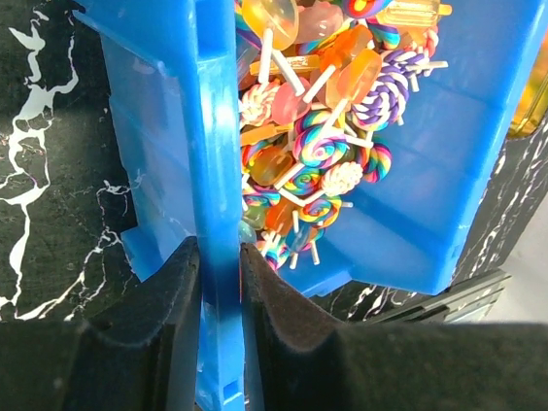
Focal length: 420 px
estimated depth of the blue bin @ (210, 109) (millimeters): 101
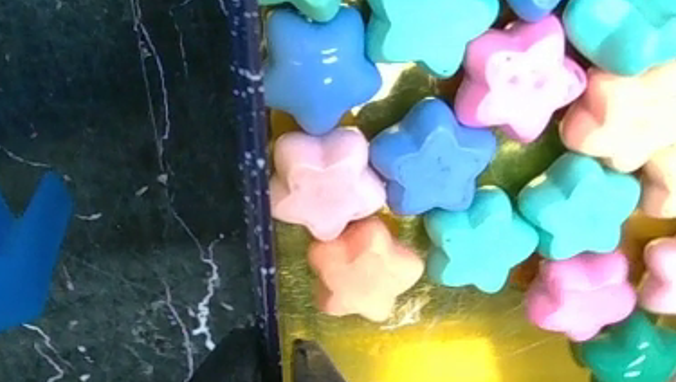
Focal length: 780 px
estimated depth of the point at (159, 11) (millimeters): 148
